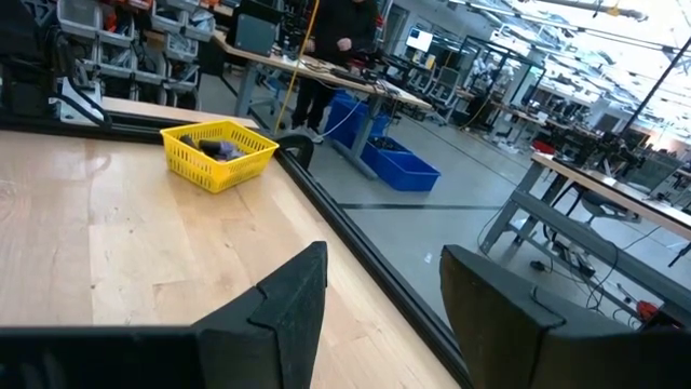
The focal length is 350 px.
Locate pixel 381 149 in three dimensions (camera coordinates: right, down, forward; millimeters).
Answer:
(342, -458, 3464)

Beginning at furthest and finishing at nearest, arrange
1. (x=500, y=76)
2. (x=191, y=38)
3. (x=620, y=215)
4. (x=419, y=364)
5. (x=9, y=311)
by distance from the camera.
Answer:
(x=500, y=76), (x=620, y=215), (x=191, y=38), (x=419, y=364), (x=9, y=311)

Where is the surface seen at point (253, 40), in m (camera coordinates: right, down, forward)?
(-0.580, -0.954, 2.122)

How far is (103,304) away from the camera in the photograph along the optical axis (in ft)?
0.96

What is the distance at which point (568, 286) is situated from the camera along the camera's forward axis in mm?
2554

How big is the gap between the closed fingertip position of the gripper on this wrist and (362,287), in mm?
342

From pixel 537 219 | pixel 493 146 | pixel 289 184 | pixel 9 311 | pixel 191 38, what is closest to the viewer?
pixel 9 311

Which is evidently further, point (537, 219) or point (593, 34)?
point (593, 34)

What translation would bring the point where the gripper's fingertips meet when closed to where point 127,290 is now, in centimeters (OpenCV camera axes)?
(-21.0, 6.7, 20.3)

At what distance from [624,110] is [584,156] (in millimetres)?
2583

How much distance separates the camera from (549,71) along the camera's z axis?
459.0cm

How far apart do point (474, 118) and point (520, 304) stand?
5.72m

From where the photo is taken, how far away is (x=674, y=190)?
2.55 metres

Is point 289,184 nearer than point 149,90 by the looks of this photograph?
Yes

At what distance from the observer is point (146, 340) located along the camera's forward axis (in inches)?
1.34

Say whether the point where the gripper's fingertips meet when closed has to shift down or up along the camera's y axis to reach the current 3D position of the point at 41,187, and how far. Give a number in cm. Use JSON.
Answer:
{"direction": "up", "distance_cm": 2.8}

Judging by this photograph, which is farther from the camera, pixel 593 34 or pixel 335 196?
pixel 593 34

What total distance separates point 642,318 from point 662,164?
45.61 inches

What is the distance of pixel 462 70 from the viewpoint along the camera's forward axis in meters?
5.01

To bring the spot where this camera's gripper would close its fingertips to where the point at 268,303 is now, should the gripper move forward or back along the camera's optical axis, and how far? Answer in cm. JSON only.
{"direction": "back", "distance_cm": 4.4}

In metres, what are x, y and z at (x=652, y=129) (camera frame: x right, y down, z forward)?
(3.293, -0.717, 3.690)

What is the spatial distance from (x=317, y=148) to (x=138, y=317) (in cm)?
322.2

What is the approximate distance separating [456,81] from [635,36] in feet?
6.71

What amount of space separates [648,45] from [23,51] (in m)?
5.42

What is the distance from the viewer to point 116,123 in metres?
0.53

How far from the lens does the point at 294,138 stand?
70.3 cm

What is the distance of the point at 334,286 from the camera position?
42.0 cm
